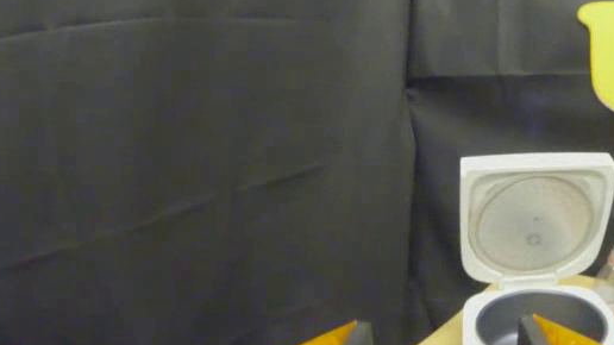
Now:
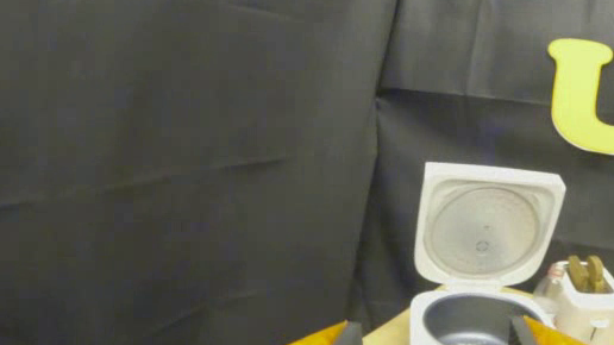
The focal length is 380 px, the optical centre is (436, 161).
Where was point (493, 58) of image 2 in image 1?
[521, 32]
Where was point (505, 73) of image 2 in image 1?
[537, 46]
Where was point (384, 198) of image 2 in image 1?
[431, 192]
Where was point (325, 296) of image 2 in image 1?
[379, 301]
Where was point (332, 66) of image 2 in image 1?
[357, 60]
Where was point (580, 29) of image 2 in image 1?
out of view
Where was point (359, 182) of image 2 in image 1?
[404, 174]
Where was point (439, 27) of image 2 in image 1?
[459, 8]
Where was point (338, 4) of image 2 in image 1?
out of view
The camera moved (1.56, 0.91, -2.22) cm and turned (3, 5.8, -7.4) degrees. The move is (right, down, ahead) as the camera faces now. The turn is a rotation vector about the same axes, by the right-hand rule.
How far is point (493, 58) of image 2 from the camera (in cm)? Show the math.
Match in image 1: (521, 32)
Lens distortion: too large to triangulate
Depth by eye ~ 109.4 cm
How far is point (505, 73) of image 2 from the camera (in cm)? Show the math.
Match in image 1: (537, 46)
Lens distortion: too large to triangulate
Depth by eye ~ 107.9 cm
